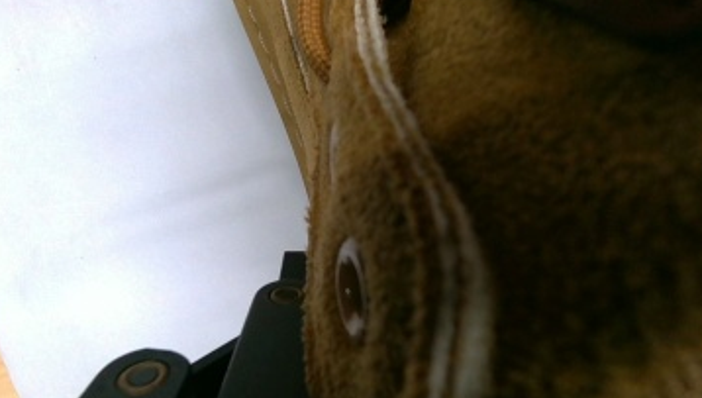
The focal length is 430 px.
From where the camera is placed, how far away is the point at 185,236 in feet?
0.571

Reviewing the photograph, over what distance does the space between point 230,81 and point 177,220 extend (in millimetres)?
61

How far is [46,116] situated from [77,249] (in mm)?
55

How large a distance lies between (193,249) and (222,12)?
0.312 feet

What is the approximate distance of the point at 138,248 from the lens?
0.173 meters

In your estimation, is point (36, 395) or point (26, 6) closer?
point (26, 6)

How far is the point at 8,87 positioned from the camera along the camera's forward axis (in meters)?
0.160

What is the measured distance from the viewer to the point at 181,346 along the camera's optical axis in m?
0.182

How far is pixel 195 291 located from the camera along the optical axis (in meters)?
0.178

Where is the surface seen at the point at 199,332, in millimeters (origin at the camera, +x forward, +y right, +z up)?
(181, -66, -58)

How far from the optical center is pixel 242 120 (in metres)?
0.169

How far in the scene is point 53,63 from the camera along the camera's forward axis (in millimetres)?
160

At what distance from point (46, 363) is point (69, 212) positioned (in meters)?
0.070

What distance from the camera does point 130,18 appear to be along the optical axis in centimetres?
16.0

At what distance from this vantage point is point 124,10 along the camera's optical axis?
0.522ft

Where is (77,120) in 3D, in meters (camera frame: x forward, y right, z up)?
(0.164, -0.109, 0.031)

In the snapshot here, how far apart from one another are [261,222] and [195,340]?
6.1 cm

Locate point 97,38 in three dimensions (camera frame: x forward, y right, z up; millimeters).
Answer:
(160, -98, 62)

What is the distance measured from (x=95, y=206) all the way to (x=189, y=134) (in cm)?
5.0
